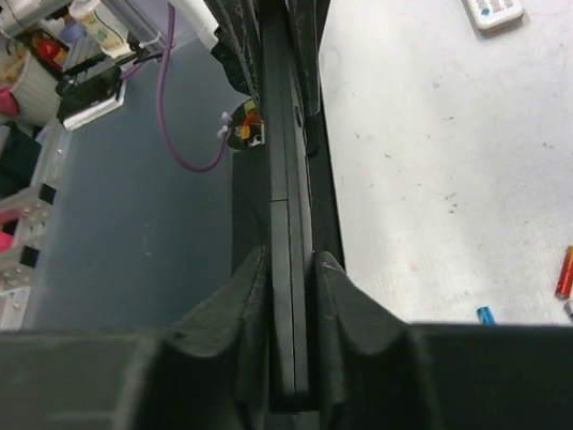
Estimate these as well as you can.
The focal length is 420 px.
is the camera less than 3000 mm away from the point at (x=0, y=188)
1) No 2) Yes
2
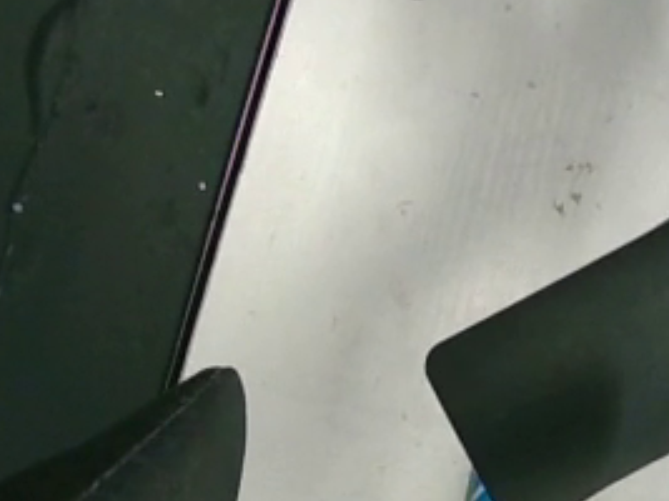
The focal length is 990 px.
is the camera less than 220 mm away from the point at (x=194, y=261)
1) Yes 2) No
2
